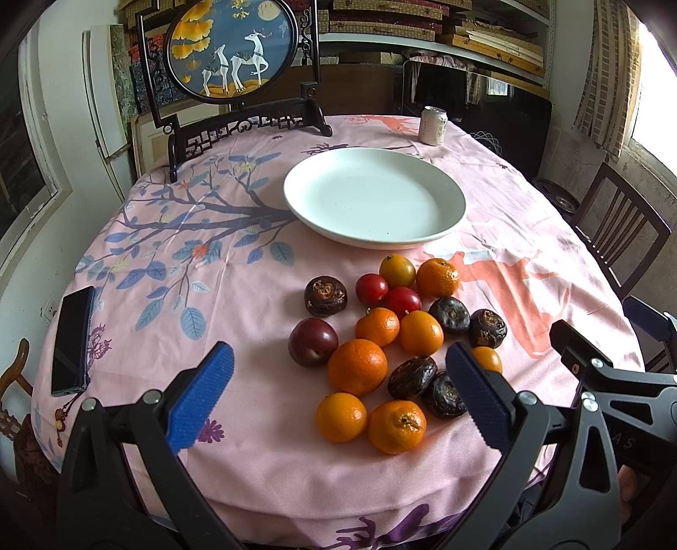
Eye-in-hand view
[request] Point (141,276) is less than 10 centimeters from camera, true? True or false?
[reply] false
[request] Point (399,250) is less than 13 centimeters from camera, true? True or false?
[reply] false
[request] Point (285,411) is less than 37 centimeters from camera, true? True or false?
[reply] true
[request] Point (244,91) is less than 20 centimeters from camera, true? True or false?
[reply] false
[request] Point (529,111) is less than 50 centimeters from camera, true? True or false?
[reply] false
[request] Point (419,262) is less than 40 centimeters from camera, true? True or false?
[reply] true
